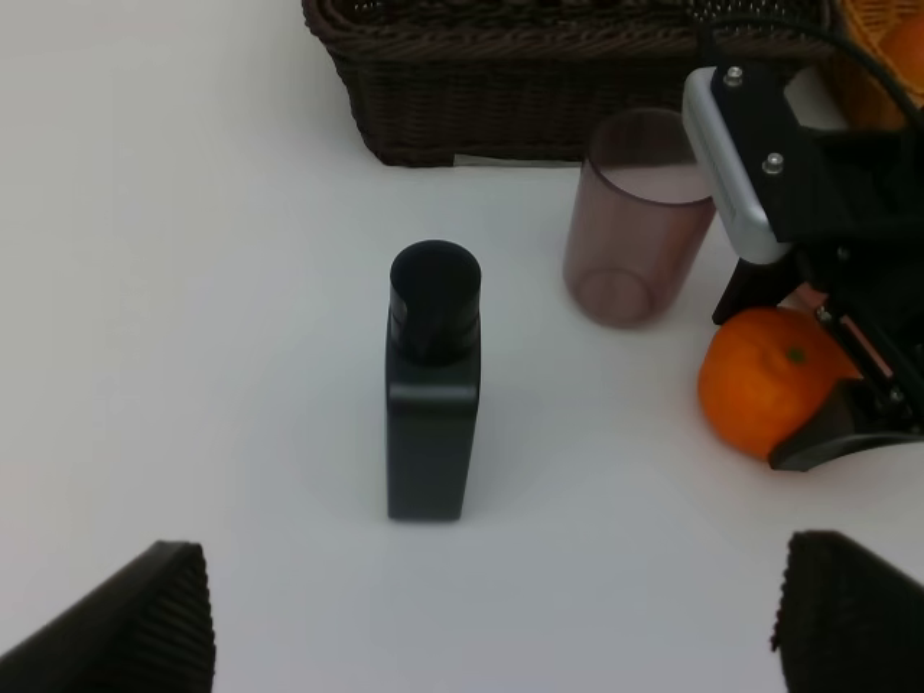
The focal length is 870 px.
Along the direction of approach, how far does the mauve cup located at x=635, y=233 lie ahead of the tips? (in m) Looks like 0.285 m.
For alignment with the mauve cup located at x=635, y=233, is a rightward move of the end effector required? Yep
